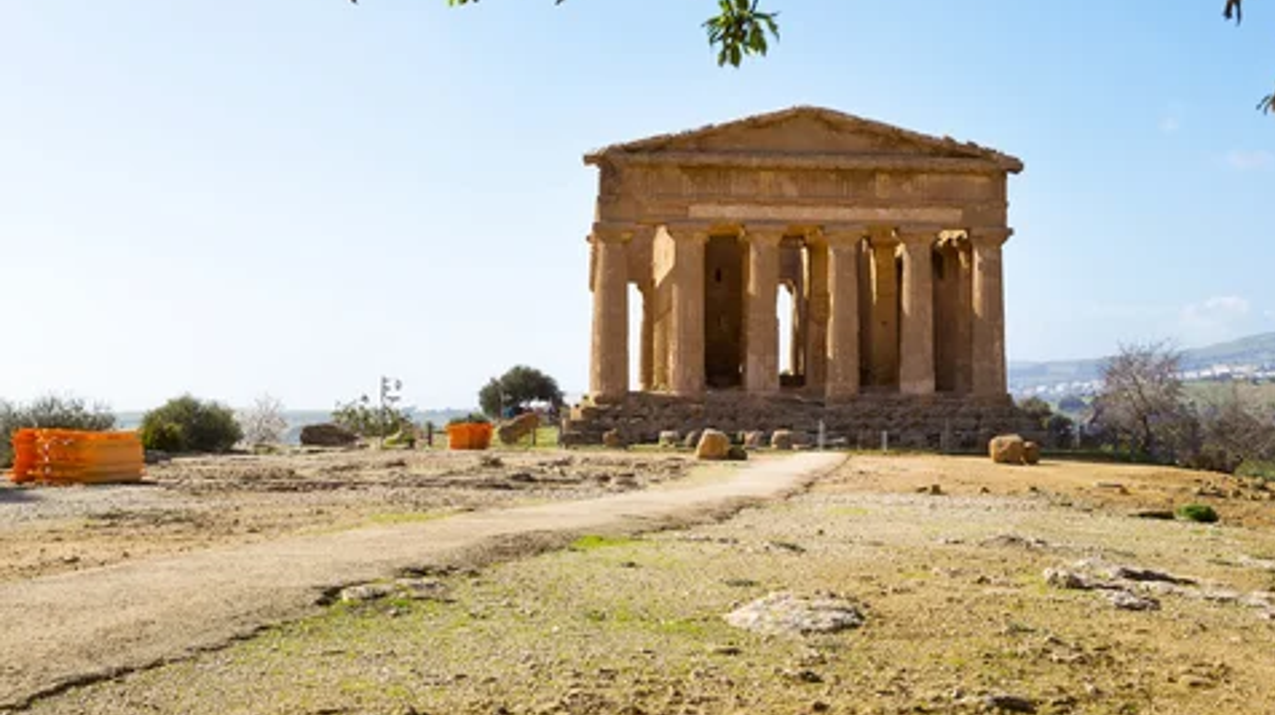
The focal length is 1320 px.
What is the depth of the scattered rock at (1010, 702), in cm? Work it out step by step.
Opposite edges: (985, 700), (1035, 706)
Actual span ≈ 23.4 cm
Span in pixels = √((1035 − 985)² + (706 − 700)²) = 50 px
Depth = focal length × actual span ÷ span in pixels = 1320 × 23.4 ÷ 50 = 617.8 cm
